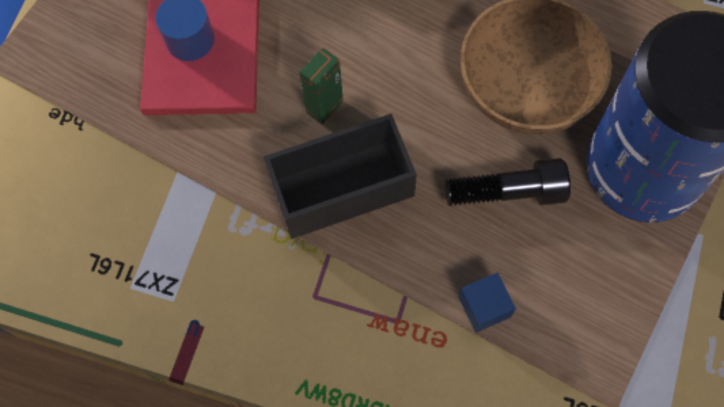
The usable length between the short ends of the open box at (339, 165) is 2.7 inches.
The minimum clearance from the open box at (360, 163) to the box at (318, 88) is 0.8 inches.
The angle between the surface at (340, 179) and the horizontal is 0 degrees.
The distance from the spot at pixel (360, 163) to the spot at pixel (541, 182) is 4.0 inches.
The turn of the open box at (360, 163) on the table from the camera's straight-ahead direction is 73 degrees.
